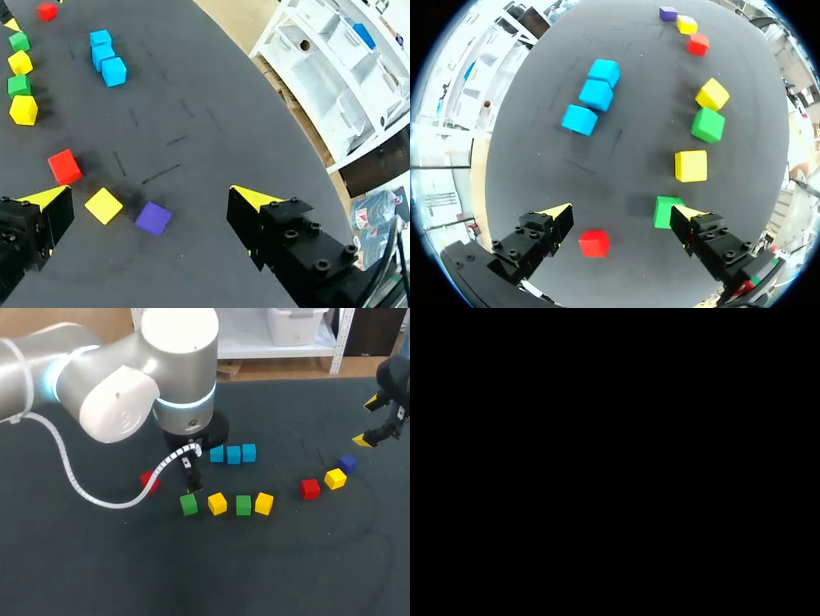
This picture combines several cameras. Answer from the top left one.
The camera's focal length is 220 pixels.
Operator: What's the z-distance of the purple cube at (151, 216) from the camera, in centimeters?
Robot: about 22.5 cm
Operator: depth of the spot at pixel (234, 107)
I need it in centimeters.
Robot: about 36.7 cm
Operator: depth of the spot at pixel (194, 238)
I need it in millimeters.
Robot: about 263 mm
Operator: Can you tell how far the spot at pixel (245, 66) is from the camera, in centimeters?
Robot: about 42.4 cm
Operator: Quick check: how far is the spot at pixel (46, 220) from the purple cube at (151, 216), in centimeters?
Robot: about 16.0 cm
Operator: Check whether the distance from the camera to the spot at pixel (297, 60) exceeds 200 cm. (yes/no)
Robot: no
